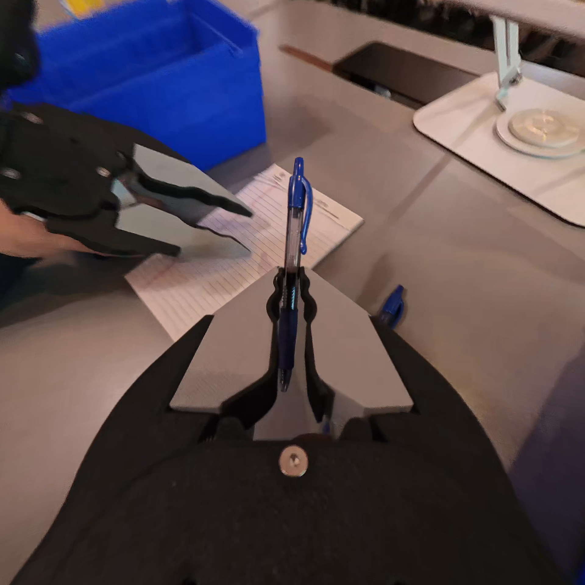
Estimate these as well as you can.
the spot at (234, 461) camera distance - 5 cm
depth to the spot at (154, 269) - 25 cm
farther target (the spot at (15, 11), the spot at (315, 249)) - the spot at (315, 249)
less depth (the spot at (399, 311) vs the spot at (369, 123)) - the spot at (399, 311)
